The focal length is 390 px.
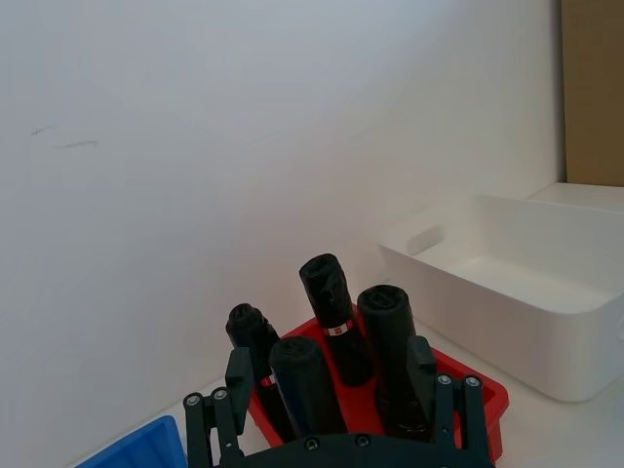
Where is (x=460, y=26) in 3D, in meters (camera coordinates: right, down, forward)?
(0.250, -0.343, 0.648)

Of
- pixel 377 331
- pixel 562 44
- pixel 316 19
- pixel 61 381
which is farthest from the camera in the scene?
pixel 562 44

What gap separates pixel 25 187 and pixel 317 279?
31.7cm

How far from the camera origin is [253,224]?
52.6cm

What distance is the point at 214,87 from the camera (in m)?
0.471

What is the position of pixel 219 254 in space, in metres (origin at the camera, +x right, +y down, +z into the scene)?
(-0.124, 0.035, 0.510)

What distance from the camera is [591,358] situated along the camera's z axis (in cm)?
32.7

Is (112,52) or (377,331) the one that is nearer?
(377,331)

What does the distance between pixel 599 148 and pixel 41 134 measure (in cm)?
93.3

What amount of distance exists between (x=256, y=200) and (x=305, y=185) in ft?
0.252

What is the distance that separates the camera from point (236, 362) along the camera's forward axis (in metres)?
0.171

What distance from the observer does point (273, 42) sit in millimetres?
497

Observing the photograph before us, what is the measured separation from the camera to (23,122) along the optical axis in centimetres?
38.5

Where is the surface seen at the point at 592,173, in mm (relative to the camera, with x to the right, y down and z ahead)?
(578, -115, 789)

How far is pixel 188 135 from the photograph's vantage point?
0.465m

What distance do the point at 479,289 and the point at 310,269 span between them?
0.170 m

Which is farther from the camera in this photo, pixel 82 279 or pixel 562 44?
pixel 562 44

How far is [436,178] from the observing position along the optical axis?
0.680m

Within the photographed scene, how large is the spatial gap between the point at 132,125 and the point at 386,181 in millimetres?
380

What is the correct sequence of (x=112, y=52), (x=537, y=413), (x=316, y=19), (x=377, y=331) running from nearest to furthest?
(x=377, y=331)
(x=537, y=413)
(x=112, y=52)
(x=316, y=19)

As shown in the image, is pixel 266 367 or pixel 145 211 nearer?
pixel 266 367

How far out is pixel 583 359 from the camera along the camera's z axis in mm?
326

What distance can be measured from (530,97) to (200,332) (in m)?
0.761
